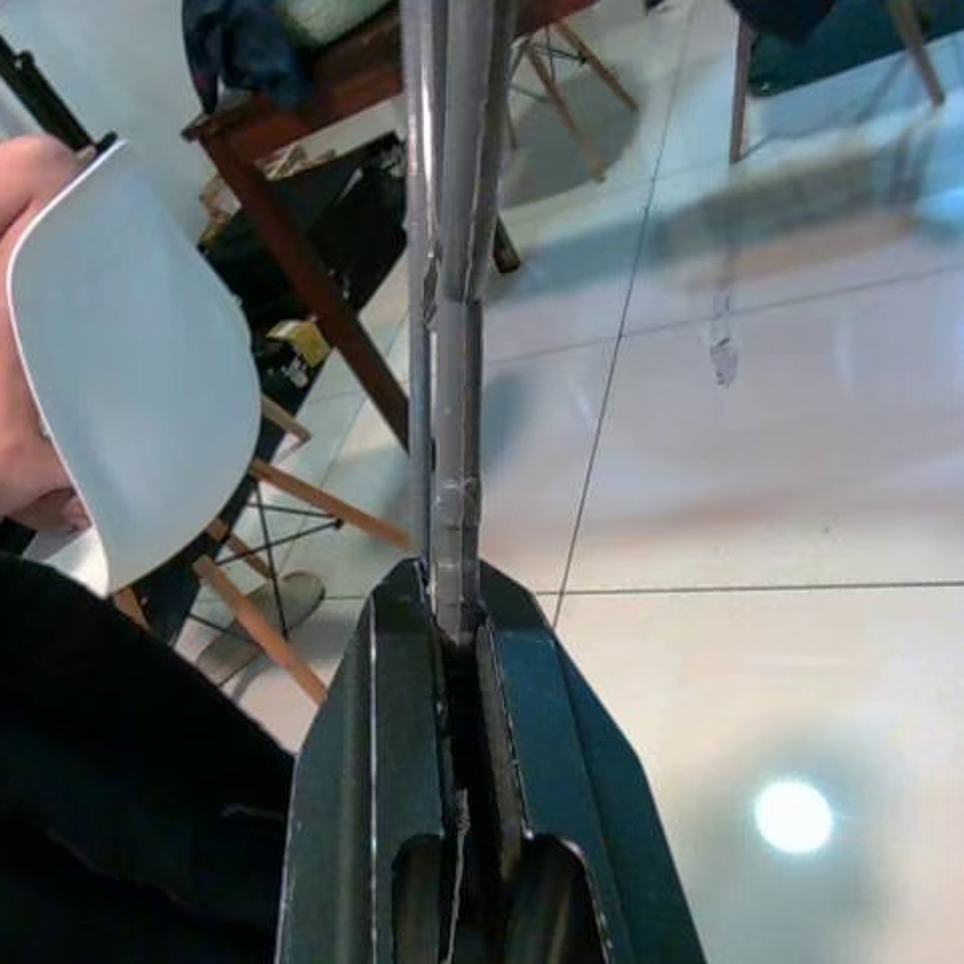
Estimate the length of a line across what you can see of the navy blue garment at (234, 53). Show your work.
Physical size ~ 13.2 cm
Opposite edges: (187, 57), (293, 50)
Size in pixels = sqrt((293 - 187)**2 + (57 - 50)**2) = 106 px
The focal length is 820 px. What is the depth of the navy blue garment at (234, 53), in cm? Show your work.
Depth = focal length * physical size / size in pixels = 820 * 13.2 / 106 = 102.1 cm
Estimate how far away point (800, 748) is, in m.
0.825
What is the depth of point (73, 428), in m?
0.764
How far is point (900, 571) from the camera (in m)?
0.893
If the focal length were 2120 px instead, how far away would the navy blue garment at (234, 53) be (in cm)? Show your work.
Depth = focal length * physical size / size in pixels = 2120 * 13.2 / 106 = 264.0 cm
